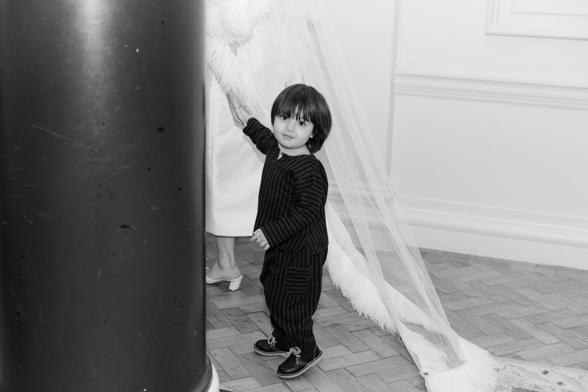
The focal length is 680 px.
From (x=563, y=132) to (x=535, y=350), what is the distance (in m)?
1.12

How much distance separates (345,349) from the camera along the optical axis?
2.19m

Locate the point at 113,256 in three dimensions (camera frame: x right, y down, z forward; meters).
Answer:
(-0.33, 0.11, 1.24)

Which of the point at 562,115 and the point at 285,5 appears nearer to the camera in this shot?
the point at 285,5

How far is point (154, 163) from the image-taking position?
4.12 feet

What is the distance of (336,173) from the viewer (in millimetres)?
2115

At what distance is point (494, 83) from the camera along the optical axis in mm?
2963

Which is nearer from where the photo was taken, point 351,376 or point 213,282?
point 351,376

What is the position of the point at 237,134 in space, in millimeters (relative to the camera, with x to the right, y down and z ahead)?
(-203, -224, 2475)

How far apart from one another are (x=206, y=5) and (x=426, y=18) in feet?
3.82

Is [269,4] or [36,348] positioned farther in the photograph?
[269,4]

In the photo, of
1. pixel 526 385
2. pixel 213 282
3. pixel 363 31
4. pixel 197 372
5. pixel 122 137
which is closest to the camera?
pixel 122 137

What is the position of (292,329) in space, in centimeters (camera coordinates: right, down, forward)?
(-1, 39, 201)

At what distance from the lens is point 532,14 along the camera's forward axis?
2.86 m

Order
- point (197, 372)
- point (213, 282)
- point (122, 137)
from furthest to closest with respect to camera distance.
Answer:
point (213, 282)
point (197, 372)
point (122, 137)

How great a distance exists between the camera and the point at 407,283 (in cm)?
212

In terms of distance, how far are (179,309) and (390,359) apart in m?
0.96

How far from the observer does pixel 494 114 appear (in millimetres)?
3008

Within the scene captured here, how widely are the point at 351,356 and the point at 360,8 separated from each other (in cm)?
166

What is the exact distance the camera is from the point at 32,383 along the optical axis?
4.30 feet

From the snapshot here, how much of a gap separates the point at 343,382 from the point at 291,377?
0.15 metres

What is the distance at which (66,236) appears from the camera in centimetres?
121

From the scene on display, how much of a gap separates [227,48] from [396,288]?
956 mm
